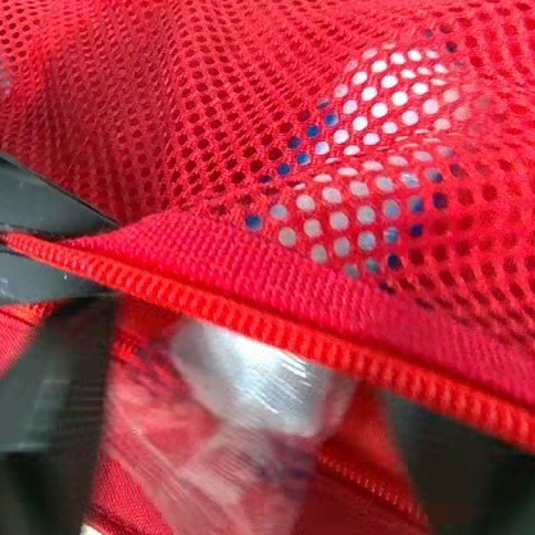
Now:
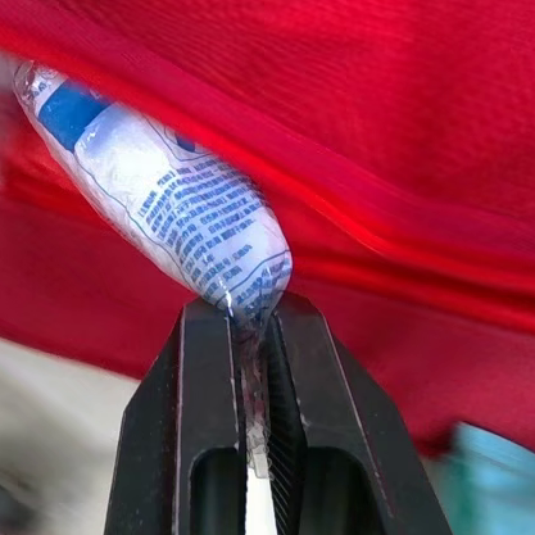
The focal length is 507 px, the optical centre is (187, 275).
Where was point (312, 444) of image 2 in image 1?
on the gripper
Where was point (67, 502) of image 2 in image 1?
out of view
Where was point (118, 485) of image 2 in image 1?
on the gripper
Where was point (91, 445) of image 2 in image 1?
out of view
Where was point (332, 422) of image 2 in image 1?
on the gripper
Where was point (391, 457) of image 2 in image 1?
on the gripper
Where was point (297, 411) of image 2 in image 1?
on the gripper
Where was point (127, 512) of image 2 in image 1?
on the gripper
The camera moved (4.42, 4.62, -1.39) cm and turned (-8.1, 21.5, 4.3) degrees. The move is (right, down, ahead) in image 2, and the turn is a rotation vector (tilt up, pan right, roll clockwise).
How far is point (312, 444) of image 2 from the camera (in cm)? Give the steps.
In image 1: it moves with the camera, so can't triangulate
Estimated depth ~ 5.8 cm
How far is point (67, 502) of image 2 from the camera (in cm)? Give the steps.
In image 1: out of view, so can't triangulate
Estimated depth ~ 12.5 cm
